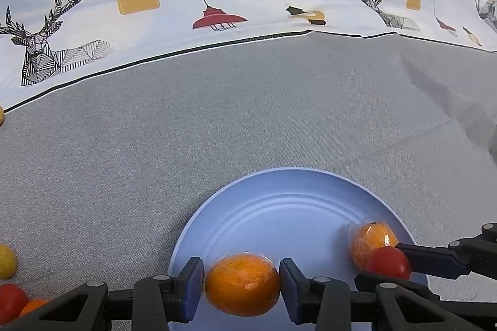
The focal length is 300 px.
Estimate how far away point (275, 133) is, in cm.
28.8
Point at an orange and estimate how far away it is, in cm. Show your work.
Position in the image: (243, 284)
Edges: (242, 254), (242, 316)
Apparent size = 316 − 254 = 62 px
True size ≈ 3.0 cm
Distance from the camera = focal length × true size ÷ apparent size = 300 × 3.0 ÷ 62 = 14.5 cm
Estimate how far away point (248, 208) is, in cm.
23.2
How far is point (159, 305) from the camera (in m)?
0.08
